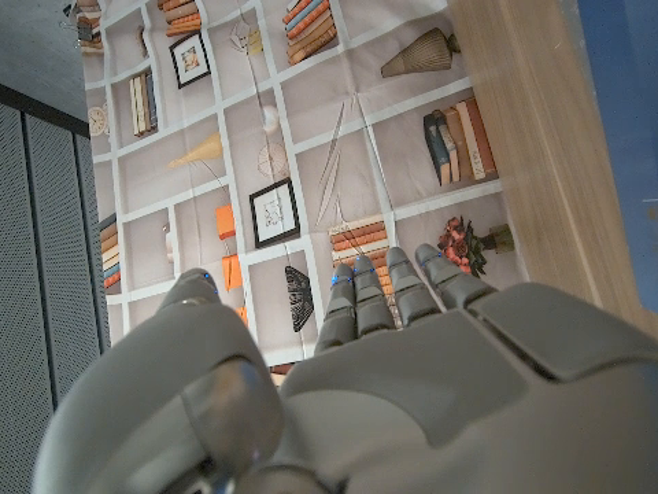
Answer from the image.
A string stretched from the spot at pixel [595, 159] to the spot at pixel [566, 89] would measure 6.6 centimetres.
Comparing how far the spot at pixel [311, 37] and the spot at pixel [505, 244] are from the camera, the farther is the spot at pixel [311, 37].
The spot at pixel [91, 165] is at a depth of 154.7 centimetres.
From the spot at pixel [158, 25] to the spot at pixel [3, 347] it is 110.7 centimetres.
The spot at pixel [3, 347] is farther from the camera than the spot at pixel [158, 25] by 26.0 centimetres.
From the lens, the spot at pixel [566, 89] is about 27.8 centimetres away.
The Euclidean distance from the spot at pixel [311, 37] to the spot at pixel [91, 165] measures 148.1 centimetres.
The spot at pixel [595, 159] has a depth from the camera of 26.0 centimetres.
